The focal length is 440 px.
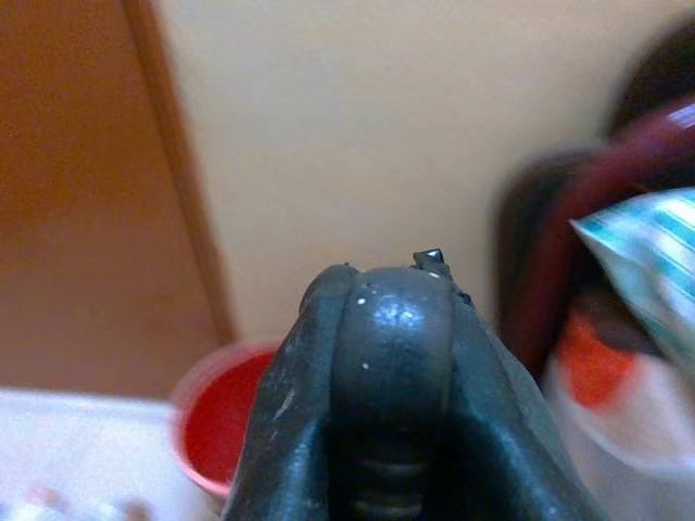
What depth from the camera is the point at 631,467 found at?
378 mm

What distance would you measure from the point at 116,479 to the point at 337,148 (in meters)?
0.81

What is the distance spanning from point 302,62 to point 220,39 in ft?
0.34

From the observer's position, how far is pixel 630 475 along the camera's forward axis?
1.242ft

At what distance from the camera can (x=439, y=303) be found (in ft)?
0.21

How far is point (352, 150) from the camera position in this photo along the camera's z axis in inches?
23.16

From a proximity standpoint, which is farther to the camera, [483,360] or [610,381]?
[610,381]

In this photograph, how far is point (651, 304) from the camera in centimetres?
38.0

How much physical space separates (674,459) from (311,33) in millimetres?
546

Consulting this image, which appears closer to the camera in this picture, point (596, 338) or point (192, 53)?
point (596, 338)

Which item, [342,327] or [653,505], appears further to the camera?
[653,505]

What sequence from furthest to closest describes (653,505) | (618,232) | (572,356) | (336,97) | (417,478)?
(336,97)
(572,356)
(618,232)
(653,505)
(417,478)

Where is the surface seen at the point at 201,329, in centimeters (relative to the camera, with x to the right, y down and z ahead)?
(-28.0, 14.6, 84.7)

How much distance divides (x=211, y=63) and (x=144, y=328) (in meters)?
0.54

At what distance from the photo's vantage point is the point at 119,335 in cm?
87.7

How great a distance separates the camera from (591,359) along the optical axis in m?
0.44

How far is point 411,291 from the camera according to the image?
0.07 metres

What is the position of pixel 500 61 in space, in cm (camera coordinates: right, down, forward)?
(17.6, -22.1, 50.3)

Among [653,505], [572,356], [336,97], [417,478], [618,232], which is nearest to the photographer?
[417,478]

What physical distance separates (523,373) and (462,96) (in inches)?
20.37

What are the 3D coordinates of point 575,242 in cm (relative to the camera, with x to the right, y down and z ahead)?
(23.6, -1.2, 45.3)

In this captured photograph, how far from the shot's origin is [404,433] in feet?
0.19

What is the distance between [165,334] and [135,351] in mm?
89
